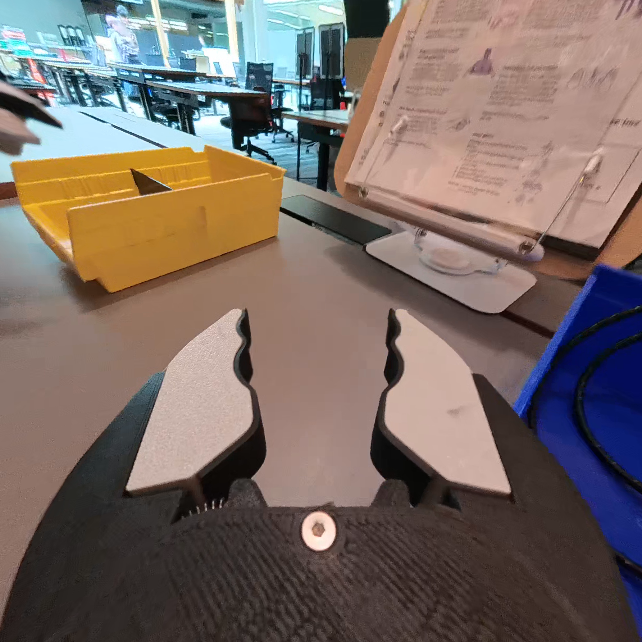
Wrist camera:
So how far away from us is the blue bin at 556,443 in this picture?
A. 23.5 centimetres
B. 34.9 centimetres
A
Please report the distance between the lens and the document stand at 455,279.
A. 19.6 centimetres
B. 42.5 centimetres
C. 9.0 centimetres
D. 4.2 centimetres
B
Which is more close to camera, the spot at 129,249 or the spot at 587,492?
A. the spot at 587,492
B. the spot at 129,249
A
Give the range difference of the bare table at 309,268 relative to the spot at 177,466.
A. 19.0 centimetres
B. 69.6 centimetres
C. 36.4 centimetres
C
